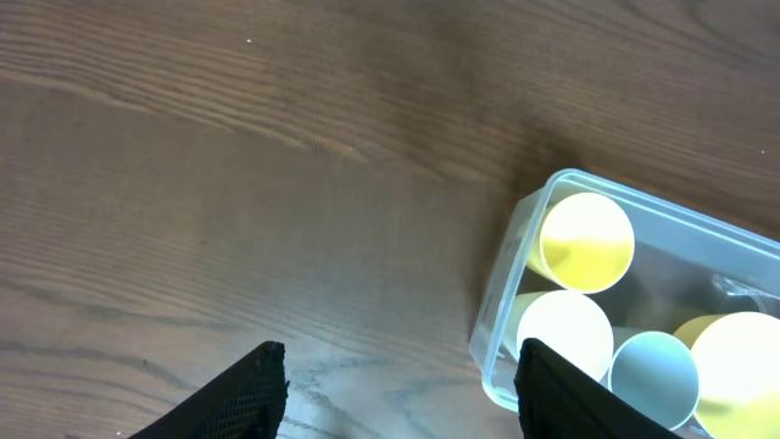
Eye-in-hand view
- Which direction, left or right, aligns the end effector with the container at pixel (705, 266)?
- right
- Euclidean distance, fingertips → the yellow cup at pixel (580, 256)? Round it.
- 28 centimetres
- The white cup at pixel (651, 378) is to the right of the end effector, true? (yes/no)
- yes
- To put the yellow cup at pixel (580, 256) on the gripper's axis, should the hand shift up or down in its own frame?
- down
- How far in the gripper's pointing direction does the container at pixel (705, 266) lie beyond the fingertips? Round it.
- 27 centimetres
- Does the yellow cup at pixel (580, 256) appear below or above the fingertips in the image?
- above
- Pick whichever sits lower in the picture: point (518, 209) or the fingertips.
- the fingertips
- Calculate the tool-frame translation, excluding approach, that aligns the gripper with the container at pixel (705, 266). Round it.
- right 32 centimetres, down 14 centimetres
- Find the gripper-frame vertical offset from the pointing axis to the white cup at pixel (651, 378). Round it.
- down 20 centimetres
